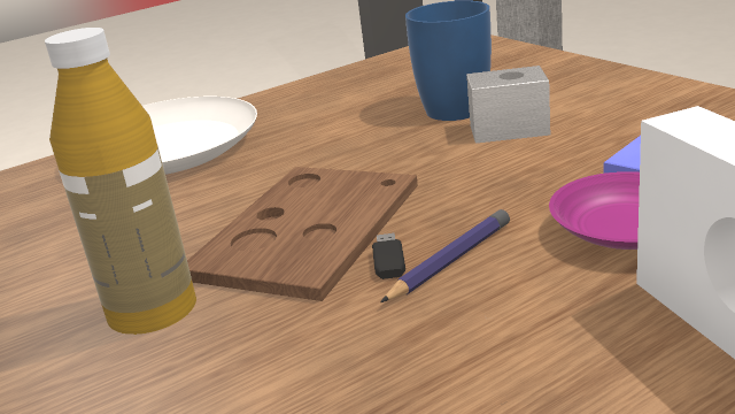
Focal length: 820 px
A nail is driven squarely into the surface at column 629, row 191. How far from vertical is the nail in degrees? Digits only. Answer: 39
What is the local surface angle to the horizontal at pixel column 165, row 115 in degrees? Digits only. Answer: 36
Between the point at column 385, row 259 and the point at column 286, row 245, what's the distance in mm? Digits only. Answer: 71
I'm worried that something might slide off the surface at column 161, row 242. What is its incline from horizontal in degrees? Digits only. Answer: 90
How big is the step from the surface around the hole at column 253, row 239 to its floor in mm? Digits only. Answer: 4
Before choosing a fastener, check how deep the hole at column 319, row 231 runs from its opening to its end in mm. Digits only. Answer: 4
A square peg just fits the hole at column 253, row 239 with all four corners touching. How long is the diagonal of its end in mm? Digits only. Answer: 31
